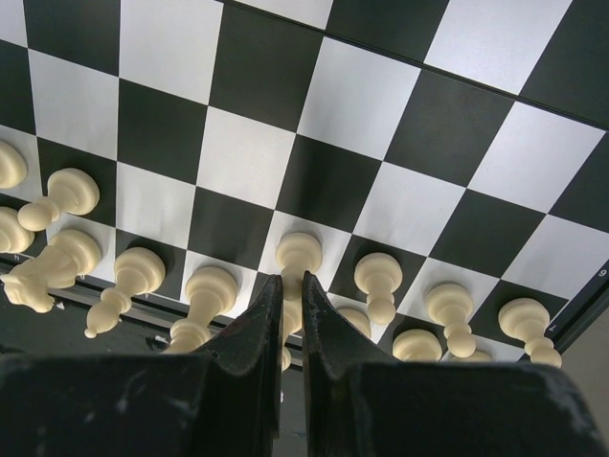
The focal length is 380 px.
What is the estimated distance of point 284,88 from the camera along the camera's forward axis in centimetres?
13.8

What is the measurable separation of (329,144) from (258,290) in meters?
0.08

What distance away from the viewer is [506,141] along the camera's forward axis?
13.8cm

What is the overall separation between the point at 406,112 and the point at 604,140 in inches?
2.85

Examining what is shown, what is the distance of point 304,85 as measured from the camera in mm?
136

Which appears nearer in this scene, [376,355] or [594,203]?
[376,355]

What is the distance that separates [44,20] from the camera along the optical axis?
135 millimetres

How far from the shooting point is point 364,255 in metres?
0.17

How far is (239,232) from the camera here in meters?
0.17

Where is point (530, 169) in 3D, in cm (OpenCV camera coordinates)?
(8.6, -2.3, 14.3)

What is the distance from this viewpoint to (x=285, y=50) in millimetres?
131

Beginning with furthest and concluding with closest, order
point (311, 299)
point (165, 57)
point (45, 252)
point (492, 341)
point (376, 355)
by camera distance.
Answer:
point (492, 341)
point (45, 252)
point (165, 57)
point (311, 299)
point (376, 355)

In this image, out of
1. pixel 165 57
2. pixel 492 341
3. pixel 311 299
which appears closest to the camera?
pixel 311 299

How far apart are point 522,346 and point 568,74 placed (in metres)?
0.13

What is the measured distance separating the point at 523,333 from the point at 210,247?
147mm

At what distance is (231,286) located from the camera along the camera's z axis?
180mm

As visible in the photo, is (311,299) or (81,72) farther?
(81,72)

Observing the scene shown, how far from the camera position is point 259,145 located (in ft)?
0.49

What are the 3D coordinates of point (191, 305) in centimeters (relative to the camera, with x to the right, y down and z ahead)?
(-5.1, 3.5, 17.1)

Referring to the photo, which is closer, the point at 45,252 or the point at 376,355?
the point at 376,355

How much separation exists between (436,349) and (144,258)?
0.484 feet

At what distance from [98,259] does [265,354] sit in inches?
5.66

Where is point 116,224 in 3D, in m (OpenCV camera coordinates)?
(-0.089, -0.002, 0.177)
